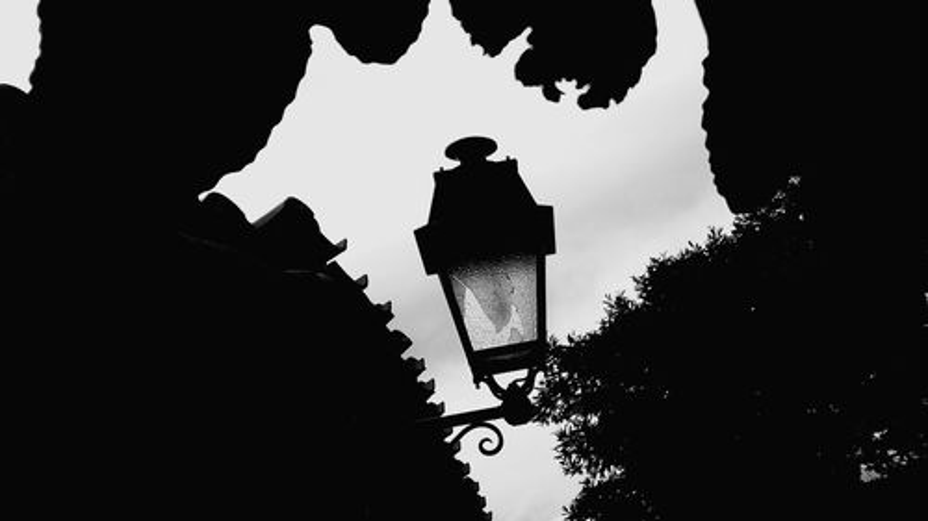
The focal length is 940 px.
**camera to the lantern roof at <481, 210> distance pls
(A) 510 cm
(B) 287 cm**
(B)

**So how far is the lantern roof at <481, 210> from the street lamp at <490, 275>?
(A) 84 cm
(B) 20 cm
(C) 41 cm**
(B)

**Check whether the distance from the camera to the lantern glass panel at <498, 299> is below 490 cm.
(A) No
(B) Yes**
(B)

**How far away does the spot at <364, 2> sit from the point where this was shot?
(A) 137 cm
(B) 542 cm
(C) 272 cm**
(A)

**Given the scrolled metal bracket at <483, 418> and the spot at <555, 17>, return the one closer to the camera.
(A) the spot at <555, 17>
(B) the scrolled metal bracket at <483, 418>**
(A)

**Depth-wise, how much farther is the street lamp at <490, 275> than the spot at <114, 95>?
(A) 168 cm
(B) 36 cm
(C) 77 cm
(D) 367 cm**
(A)

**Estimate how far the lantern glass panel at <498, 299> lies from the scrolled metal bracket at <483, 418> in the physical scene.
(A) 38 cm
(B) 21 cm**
(A)

